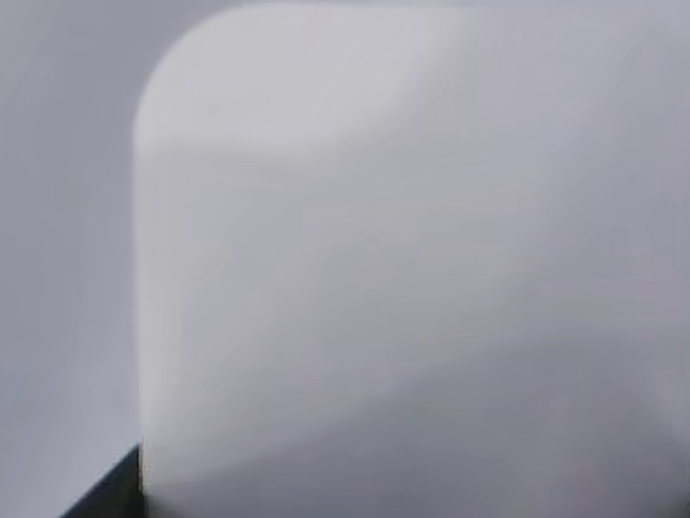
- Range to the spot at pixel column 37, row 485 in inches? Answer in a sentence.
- In this image, the depth of the spot at pixel column 37, row 485 is roughly 10.5 in.
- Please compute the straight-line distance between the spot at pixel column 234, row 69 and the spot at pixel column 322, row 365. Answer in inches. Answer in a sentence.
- The Euclidean distance from the spot at pixel column 234, row 69 to the spot at pixel column 322, row 365 measures 1.4 in.
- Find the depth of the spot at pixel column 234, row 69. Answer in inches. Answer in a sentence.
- The depth at the spot at pixel column 234, row 69 is 4.1 in.
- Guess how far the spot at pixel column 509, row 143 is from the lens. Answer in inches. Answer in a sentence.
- The depth at the spot at pixel column 509, row 143 is 4.0 in.
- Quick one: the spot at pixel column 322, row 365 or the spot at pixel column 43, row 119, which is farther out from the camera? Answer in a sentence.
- In terms of distance to the camera, between the spot at pixel column 43, row 119 and the spot at pixel column 322, row 365 the larger belongs to the spot at pixel column 43, row 119.
